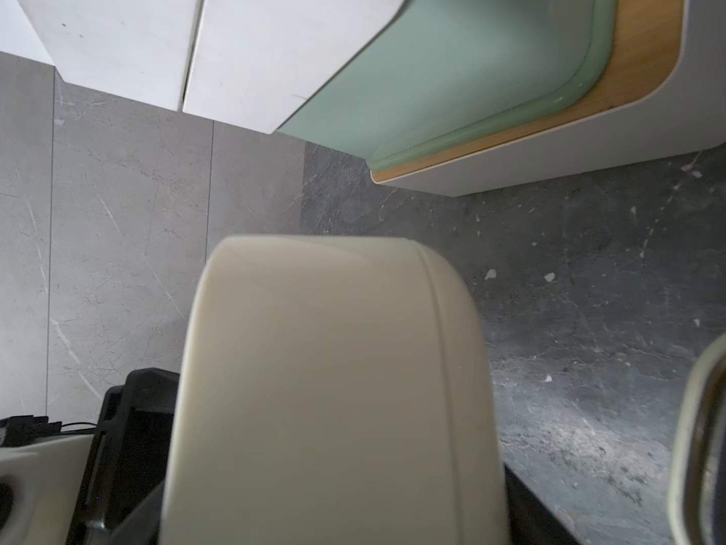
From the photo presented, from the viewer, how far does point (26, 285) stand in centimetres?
54.2

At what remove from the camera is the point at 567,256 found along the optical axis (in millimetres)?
257

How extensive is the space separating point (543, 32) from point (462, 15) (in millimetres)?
40

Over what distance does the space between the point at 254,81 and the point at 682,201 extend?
0.245m

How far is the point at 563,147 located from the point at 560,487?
0.221m

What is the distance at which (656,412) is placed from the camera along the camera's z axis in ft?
0.696

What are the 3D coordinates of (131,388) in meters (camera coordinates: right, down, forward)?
(-0.124, 0.057, 0.176)

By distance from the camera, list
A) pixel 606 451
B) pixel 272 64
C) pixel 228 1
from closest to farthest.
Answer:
pixel 228 1, pixel 272 64, pixel 606 451

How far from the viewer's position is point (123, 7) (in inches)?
4.66

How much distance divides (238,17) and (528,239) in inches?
9.76

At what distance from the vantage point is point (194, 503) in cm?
5.9

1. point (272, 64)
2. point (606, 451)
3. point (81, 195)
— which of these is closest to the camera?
point (272, 64)

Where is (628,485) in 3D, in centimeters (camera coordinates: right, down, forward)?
(16.5, 12.4, 22.2)

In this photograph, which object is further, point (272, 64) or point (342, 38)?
point (272, 64)

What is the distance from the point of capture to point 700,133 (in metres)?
0.179

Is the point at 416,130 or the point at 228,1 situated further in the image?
the point at 416,130

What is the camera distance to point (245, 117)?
0.689 ft

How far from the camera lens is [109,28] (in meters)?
0.131

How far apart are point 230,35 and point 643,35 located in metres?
0.165

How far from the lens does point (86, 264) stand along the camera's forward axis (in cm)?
58.3

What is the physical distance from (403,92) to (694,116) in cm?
13.2

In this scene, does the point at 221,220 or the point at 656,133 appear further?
the point at 221,220

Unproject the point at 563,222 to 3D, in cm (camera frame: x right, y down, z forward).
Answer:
(14.7, -3.4, 26.1)
